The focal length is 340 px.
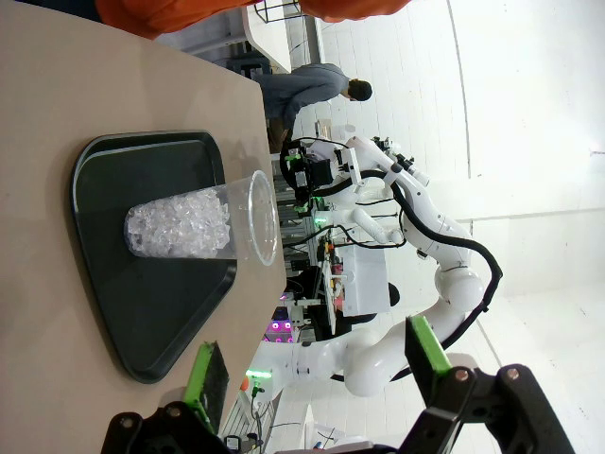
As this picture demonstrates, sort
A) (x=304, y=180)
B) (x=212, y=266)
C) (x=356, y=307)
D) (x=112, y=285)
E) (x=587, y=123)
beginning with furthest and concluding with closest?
(x=587, y=123)
(x=356, y=307)
(x=304, y=180)
(x=212, y=266)
(x=112, y=285)

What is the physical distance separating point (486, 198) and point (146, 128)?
14.106 ft

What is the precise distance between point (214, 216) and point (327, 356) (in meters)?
0.697

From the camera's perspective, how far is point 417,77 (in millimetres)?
3560

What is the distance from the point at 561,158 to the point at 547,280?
5.603 feet

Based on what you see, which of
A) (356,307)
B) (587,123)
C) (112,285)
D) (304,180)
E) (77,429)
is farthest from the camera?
(587,123)

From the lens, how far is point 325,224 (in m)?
2.632

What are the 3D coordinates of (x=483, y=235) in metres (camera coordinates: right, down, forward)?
(2.244, -0.125, 4.033)

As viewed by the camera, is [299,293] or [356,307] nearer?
[356,307]

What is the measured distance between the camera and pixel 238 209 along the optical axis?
29.1 centimetres

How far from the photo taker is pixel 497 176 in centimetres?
377.1

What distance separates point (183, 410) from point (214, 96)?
1.915 feet

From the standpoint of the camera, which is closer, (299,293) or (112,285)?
(112,285)

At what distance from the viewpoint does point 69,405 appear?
8.66 inches

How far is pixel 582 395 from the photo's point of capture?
2.222 meters

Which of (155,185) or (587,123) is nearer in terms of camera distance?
(155,185)

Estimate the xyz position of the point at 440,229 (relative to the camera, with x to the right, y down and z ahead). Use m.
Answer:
(0.313, -0.039, 0.775)

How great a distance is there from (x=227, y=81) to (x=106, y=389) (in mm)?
582

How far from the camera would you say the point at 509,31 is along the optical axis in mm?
3118

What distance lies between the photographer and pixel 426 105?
3660mm

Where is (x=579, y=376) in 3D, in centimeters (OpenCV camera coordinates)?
(268.9, 130.8, 245.2)

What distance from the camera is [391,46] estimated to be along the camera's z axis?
348.3 centimetres

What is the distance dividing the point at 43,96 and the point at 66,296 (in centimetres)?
17.2
